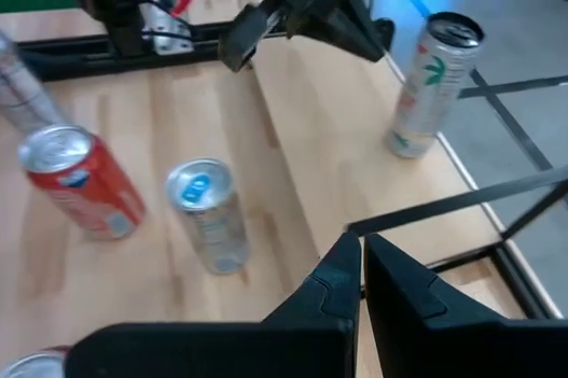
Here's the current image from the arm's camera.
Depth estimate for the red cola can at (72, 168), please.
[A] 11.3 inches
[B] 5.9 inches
[A]
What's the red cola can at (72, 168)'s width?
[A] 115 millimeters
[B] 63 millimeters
[B]
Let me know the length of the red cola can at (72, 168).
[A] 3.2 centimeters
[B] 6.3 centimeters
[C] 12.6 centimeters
[C]
